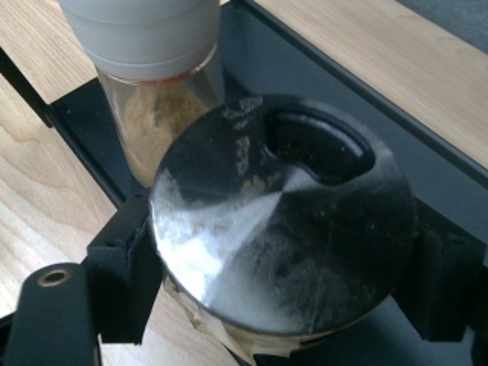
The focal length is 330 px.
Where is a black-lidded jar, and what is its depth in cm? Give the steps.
Position in the image: (282, 209)
Endpoints: (191, 126), (373, 308)
Size in pixels = √((373 − 191)² + (308 − 126)²) = 257 px
Physical size ≈ 5.6 cm
Distance from the camera = focal length × physical size / size in pixels = 330 × 5.6 / 257 = 7.2 cm
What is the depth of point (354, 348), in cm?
17.5
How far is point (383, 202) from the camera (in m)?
0.073
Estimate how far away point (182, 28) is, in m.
0.116
